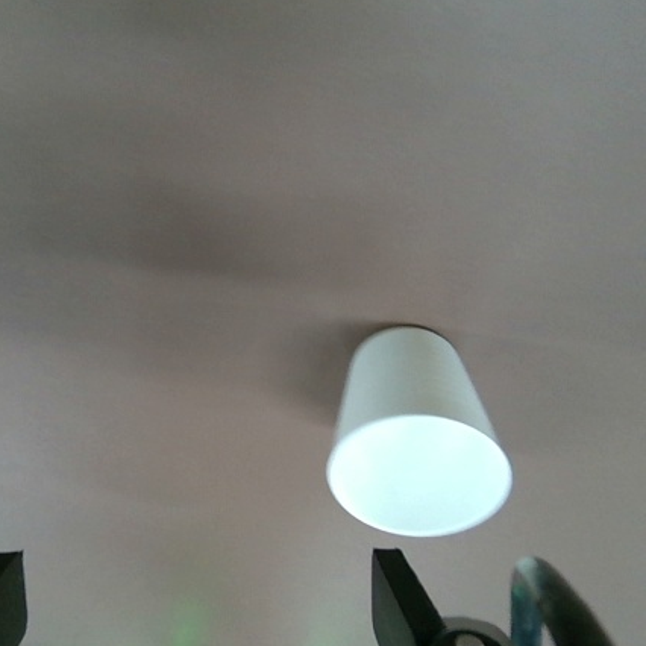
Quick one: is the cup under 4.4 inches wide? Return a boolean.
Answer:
True
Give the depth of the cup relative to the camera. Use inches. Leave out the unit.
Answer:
9.5
